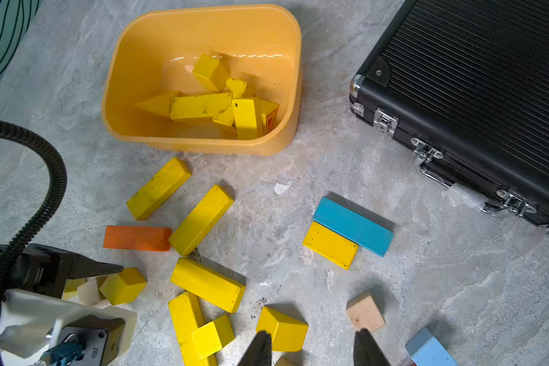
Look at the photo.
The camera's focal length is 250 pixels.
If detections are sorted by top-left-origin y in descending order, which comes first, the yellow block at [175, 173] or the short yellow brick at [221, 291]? the short yellow brick
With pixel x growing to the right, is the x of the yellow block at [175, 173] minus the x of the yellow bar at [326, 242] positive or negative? negative
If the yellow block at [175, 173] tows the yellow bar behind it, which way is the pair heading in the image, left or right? left
